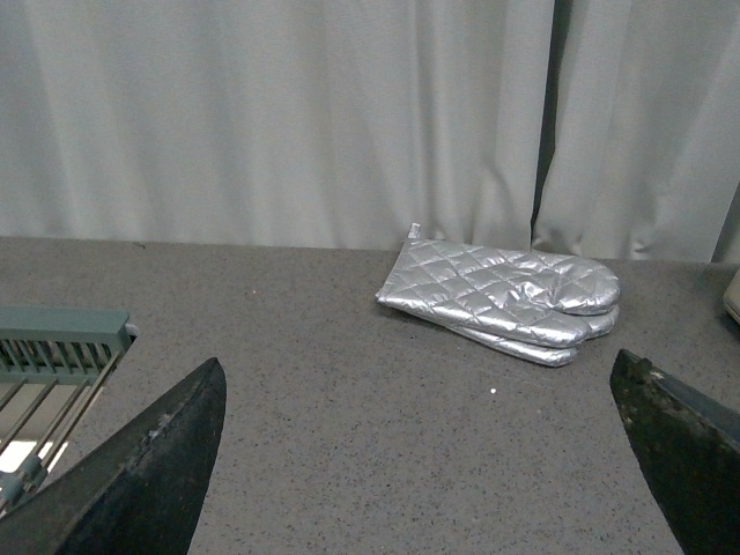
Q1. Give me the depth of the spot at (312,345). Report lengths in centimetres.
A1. ~48.7 cm.

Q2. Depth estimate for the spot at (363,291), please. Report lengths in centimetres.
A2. ~57.0 cm.

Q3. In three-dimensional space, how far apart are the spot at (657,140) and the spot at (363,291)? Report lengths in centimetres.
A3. ~41.4 cm.

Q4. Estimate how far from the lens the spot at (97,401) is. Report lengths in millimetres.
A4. ~426 mm.

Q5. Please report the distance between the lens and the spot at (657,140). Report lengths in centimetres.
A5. ~57.4 cm.

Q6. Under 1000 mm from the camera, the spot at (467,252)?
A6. Yes.

